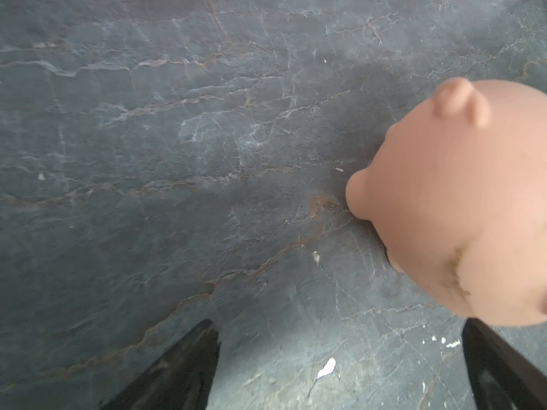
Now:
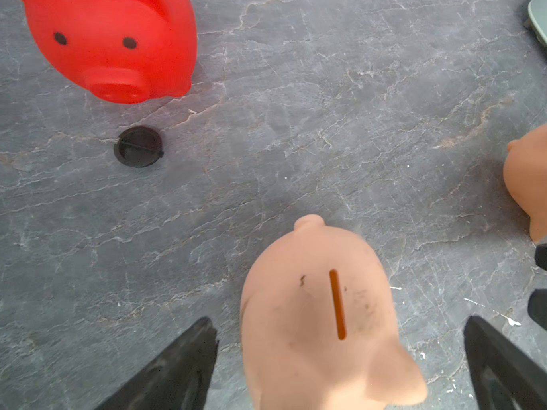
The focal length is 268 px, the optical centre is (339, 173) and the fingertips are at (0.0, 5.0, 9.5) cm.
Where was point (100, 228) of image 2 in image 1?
[10, 37]
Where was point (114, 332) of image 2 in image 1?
[28, 223]
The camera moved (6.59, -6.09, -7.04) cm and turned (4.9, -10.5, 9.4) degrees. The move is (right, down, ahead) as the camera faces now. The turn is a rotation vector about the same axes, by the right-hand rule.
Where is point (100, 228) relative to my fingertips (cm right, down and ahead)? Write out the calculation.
Match in image 1: (10, 37)
Lens distortion: small, but non-square pixels can throw off triangulation
Depth ≈ 20.8 cm
Right of the camera ≈ -18.5 cm
Down from the camera ≈ 4.0 cm
Offset = (right, down, depth) - fingertips = (-18.5, 4.0, 20.8) - (0.0, 5.0, 9.5) = (-18.5, -1.0, 11.3) cm
Between the fingers? no
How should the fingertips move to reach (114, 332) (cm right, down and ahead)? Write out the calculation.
Match in image 1: (28, 223)
Lens distortion: small, but non-square pixels can throw off triangulation
Depth ≈ 19.0 cm
Right of the camera ≈ -16.0 cm
Down from the camera ≈ 10.6 cm
Offset = (right, down, depth) - fingertips = (-16.0, 10.6, 19.0) - (0.0, 5.0, 9.5) = (-16.0, 5.6, 9.5) cm
Between the fingers? no
